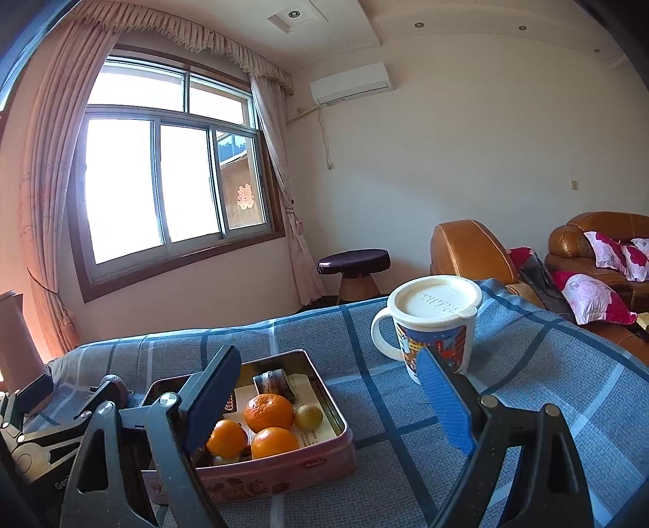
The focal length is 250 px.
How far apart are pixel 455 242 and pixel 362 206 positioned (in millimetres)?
1399

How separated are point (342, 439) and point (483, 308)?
0.809 ft

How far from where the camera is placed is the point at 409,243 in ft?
7.452

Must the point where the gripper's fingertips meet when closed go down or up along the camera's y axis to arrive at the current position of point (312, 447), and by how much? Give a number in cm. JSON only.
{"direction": "down", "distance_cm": 7.6}

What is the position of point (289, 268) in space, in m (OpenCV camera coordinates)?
(-0.361, -0.106, 2.393)

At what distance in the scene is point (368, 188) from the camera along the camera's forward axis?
7.409ft

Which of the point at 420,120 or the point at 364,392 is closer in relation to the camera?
the point at 364,392

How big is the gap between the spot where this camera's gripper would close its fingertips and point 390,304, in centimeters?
13.4

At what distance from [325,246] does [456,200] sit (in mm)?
1391

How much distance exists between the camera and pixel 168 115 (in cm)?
115.7

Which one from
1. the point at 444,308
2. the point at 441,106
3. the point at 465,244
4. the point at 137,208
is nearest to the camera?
the point at 444,308

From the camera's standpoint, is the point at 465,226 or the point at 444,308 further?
the point at 465,226

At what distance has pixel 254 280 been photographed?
193.8 centimetres

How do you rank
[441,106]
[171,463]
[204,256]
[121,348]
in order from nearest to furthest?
[171,463] < [121,348] < [204,256] < [441,106]

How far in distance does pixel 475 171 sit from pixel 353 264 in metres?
1.452

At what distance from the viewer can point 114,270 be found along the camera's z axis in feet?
3.108

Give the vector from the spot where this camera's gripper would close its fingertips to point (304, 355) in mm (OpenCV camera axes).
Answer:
(-28, 52, 149)

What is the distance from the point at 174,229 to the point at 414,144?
2113mm

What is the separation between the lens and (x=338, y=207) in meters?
2.418

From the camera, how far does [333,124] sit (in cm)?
217.2

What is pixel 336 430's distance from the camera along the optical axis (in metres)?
0.202

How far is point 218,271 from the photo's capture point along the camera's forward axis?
1604 millimetres

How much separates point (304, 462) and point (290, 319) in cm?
22.2

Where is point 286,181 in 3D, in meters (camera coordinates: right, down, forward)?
(-0.388, -0.929, 2.210)

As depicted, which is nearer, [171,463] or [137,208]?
[171,463]

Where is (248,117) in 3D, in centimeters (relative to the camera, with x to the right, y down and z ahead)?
(-78.6, -161.8, 201.8)

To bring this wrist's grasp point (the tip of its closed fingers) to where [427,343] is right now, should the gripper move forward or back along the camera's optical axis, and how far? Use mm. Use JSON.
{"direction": "forward", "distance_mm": 81}
